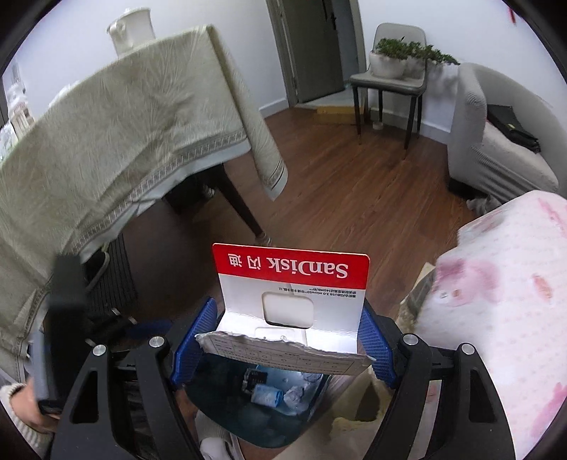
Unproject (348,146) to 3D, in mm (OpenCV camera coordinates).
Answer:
(400, -570, 1211)

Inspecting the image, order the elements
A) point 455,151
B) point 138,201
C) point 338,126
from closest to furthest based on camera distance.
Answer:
point 138,201
point 455,151
point 338,126

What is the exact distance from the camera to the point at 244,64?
138.2cm

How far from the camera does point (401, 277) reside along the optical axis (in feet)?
2.08

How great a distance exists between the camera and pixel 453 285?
0.392ft

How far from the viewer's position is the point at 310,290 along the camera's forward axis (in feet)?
0.33

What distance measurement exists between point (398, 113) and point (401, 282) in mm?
1330

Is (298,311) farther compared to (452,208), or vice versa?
(452,208)

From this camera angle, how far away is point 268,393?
46.1 cm

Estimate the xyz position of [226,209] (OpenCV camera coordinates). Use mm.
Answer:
(-272, -142, 1013)

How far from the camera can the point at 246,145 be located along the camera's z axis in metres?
0.40

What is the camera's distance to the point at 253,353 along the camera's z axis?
0.08 metres

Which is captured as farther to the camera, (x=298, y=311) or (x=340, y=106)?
(x=340, y=106)

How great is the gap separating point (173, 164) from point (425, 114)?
158.1cm

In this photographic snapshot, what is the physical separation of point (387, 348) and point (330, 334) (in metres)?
0.04

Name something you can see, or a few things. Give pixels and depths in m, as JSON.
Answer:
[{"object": "torn card packet", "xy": [291, 283], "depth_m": 0.101}]

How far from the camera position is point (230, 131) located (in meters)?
0.36

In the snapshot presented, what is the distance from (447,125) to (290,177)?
1.18 meters
